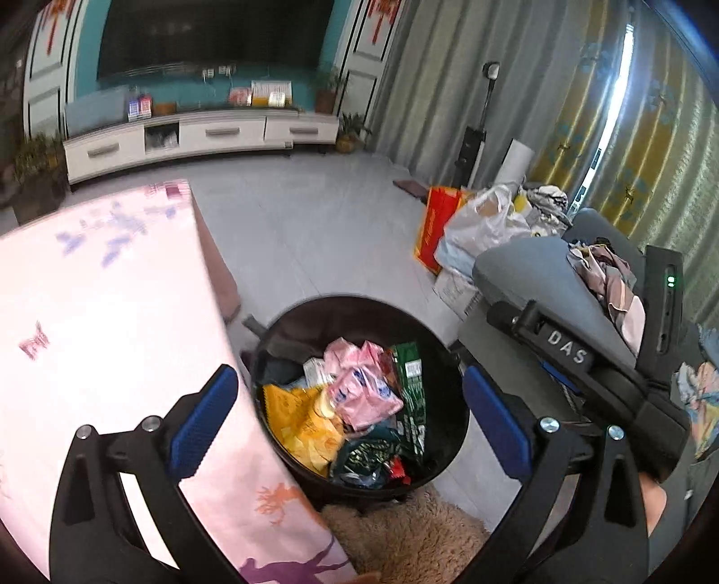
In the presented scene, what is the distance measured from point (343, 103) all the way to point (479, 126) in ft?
4.026

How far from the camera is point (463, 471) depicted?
1.865 feet

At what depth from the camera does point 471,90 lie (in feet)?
4.871

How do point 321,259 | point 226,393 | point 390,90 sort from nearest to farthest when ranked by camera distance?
point 226,393, point 321,259, point 390,90

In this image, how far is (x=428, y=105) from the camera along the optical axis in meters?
1.847

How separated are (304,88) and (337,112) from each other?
39.4cm

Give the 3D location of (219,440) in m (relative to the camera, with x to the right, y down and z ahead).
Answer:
(-0.102, 0.118, 0.174)

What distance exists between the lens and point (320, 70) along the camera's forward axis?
66.39 inches

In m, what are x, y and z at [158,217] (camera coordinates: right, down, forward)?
(-0.312, -0.117, 0.359)

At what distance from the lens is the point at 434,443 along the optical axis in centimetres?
26.4

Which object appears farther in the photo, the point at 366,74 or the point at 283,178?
the point at 366,74

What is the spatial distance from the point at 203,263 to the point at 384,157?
2490 millimetres

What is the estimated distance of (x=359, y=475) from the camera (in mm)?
204

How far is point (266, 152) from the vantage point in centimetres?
189.3

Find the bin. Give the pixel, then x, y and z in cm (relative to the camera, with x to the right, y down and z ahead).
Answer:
[450, 360], at (11.2, 8.0, 29.0)

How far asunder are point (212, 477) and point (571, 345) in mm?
241

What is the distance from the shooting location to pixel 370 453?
8.69 inches

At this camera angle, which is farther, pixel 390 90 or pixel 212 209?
pixel 390 90
